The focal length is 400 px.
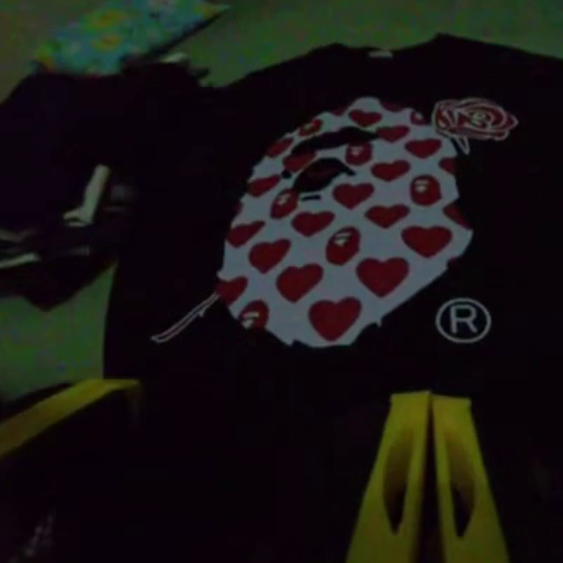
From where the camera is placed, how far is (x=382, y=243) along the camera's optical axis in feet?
1.376

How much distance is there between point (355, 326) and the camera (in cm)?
36.8

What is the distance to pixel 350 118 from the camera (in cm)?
60.8

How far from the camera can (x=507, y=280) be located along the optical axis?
0.336m

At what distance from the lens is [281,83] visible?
76.3 centimetres

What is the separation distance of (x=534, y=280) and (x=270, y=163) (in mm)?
405

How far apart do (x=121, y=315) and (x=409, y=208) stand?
0.377 meters

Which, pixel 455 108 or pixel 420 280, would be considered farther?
pixel 455 108

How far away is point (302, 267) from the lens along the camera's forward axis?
44.0 cm

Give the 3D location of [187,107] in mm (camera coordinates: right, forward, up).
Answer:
(-197, 773, 334)

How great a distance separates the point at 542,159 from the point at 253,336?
40.1cm

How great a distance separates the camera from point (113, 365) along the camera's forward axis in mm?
492

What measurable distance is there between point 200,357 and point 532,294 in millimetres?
340

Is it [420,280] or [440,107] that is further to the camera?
[440,107]

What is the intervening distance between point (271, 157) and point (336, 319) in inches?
12.61

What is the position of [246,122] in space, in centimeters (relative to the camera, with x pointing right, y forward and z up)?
(-7.4, 70.3, 27.3)

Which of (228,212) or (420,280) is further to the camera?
(228,212)

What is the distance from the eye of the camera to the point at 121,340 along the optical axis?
502mm

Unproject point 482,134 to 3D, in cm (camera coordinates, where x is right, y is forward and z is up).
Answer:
(24.9, 49.2, 21.8)

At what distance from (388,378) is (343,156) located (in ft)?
1.109

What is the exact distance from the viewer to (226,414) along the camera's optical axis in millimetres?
367
